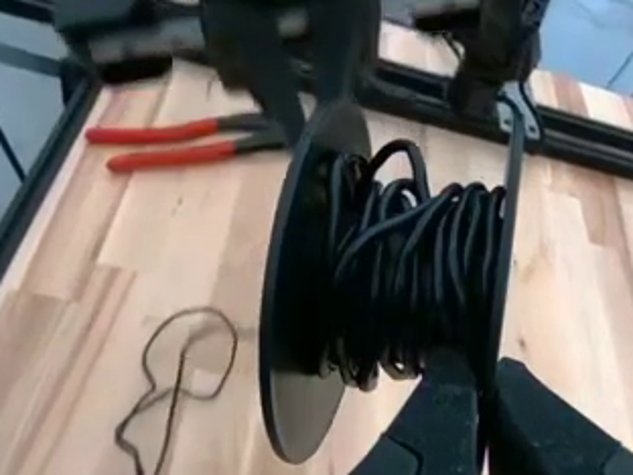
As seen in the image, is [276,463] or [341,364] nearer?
[341,364]

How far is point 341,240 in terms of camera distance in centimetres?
12.9

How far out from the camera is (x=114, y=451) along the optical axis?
16.78 inches

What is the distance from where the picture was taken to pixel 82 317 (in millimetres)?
485

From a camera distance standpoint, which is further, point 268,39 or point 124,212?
point 124,212

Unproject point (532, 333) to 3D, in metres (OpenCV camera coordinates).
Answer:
(0.190, 0.085, 0.554)

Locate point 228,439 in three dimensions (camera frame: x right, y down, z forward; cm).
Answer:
(-5.7, 13.4, 44.3)

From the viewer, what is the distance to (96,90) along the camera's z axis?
64.2cm

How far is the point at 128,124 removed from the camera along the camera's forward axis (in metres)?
0.620

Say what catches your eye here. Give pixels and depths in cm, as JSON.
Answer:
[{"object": "round dark spool", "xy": [307, 289], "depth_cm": 12.4}]

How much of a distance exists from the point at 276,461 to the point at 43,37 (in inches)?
66.43

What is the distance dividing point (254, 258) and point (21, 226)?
17.1cm

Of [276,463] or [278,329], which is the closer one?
[278,329]

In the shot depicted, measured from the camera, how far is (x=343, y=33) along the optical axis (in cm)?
27.1

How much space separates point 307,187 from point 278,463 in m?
0.352

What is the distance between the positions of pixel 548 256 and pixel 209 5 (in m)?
0.454

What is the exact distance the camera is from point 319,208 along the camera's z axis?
12.9 centimetres

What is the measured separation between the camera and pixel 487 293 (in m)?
0.114
